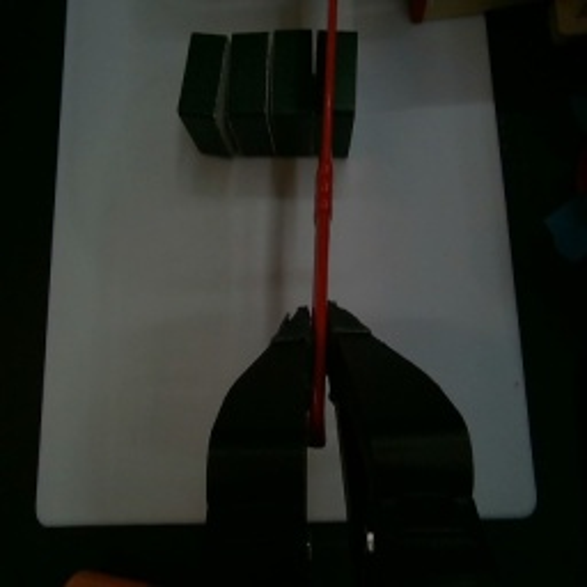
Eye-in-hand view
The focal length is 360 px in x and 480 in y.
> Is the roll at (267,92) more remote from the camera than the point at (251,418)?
Yep
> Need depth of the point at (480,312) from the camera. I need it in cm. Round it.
20 centimeters
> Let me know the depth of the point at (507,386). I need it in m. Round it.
0.19 meters
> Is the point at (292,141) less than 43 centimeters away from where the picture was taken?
Yep
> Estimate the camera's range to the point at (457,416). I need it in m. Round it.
0.08 meters
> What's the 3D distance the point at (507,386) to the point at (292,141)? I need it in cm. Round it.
16 centimeters
